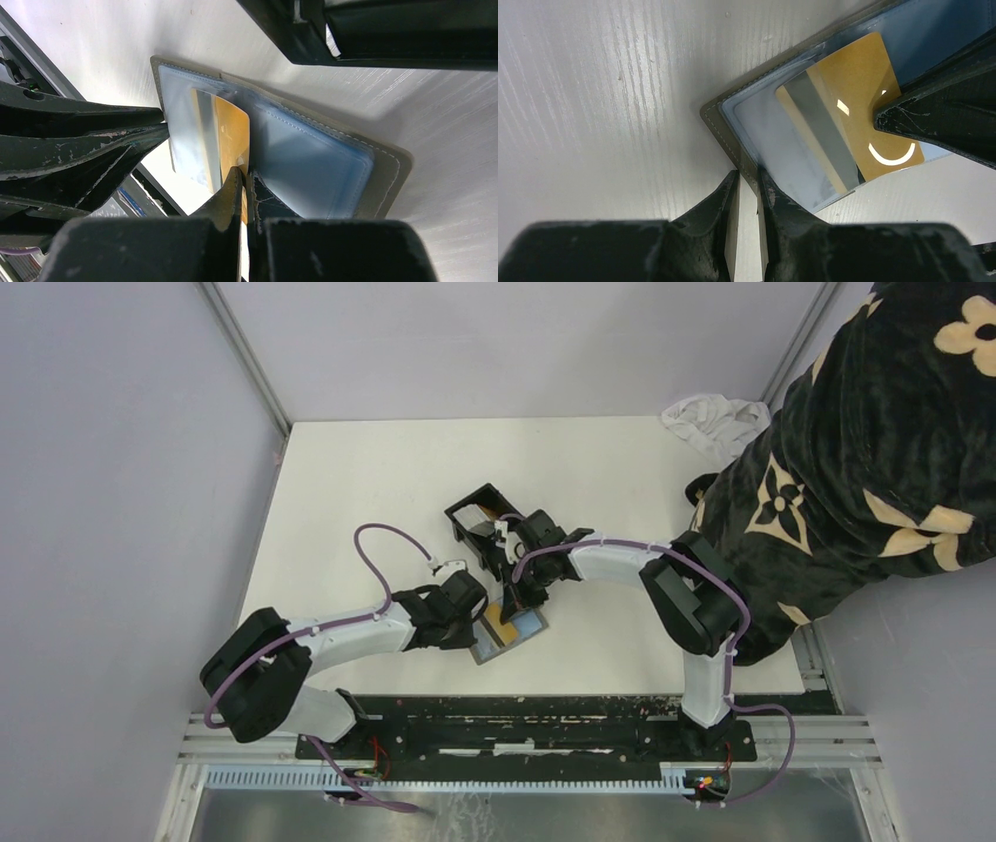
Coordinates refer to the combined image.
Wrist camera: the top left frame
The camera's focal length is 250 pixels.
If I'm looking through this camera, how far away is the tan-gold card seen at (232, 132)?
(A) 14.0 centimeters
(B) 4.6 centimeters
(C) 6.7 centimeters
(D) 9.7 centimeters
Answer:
A
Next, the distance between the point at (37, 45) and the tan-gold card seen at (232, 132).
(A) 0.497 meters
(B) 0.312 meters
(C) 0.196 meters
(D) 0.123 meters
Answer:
B
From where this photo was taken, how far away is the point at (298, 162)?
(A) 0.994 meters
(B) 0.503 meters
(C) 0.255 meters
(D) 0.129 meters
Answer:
D
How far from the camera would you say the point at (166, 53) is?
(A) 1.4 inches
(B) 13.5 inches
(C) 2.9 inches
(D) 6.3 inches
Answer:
D
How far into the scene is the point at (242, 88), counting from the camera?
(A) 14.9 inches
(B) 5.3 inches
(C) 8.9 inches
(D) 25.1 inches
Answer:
B
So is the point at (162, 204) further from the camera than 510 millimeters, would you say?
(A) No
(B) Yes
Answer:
A
